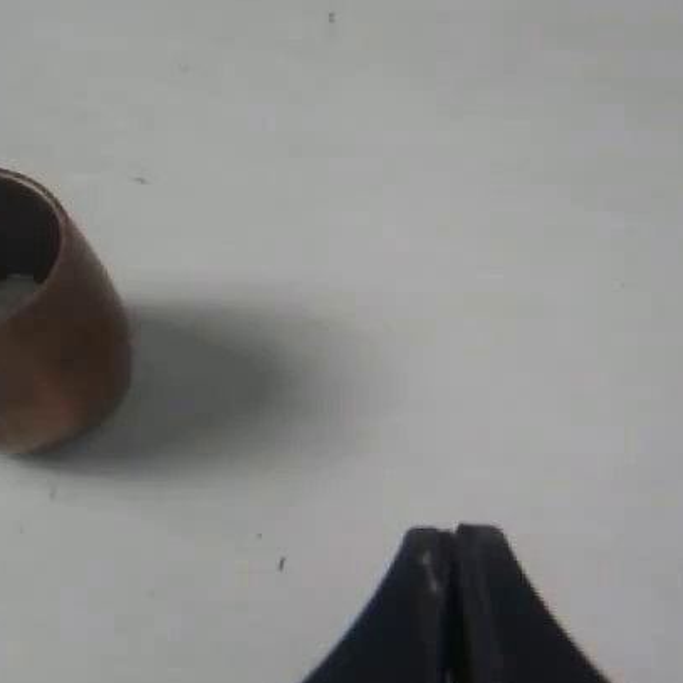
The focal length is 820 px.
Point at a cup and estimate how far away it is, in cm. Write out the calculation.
Position in the image: (44, 368)
Edge pixels: (29, 178), (29, 452)
Apparent size = 452 - 178 = 274 px
Real size ≈ 9.0 cm
Depth = focal length · real size / apparent size = 820 · 9.0 / 274 = 26.9 cm
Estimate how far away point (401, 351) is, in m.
0.337
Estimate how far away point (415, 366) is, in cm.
33.4
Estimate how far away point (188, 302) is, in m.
0.338
